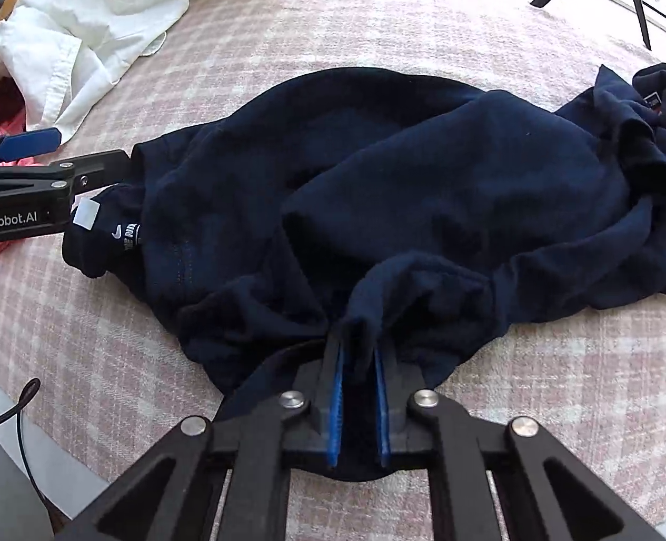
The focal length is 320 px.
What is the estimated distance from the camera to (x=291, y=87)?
16.2cm

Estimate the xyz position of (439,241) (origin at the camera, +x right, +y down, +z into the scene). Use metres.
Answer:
(0.049, -0.013, 0.144)

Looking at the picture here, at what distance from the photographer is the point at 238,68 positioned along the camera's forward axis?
234mm

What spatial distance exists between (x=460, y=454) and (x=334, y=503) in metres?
0.115

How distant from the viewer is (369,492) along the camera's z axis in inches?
5.44

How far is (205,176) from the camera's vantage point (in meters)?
0.165

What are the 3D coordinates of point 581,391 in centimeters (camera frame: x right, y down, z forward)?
(13.4, 7.0, 13.1)

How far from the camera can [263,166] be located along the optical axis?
16.9cm

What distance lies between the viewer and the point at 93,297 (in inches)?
7.54

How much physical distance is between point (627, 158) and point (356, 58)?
218 millimetres

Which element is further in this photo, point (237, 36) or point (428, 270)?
point (237, 36)

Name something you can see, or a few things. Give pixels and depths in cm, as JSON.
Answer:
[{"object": "navy sweatshirt", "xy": [410, 175], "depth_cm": 14.2}, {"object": "checked table", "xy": [595, 375], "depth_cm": 13.1}]

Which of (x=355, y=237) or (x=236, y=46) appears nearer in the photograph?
(x=355, y=237)

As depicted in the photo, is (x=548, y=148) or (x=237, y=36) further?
(x=237, y=36)

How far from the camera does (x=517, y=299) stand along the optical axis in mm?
143

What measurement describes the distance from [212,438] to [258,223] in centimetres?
11.4

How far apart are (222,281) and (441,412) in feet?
0.393

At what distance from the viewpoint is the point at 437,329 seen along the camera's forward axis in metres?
0.139
